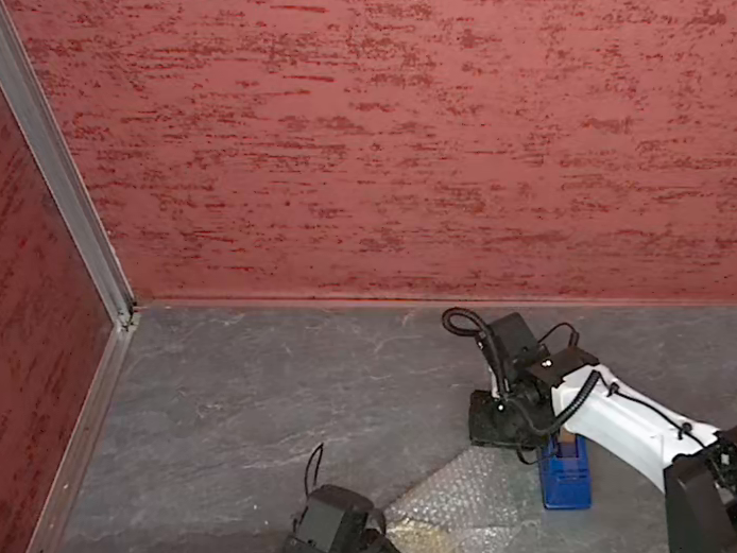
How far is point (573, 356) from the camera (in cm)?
81.6
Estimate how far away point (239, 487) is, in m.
1.020
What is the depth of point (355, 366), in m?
1.157
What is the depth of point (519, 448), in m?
0.977
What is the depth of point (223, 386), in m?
1.138
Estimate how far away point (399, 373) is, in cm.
115.7
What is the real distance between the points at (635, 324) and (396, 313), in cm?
38.1
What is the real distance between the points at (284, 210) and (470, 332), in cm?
40.5
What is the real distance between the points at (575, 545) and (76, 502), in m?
0.655
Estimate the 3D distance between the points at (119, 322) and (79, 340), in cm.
12.3
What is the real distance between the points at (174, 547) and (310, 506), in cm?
32.7
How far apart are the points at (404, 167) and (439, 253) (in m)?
0.164
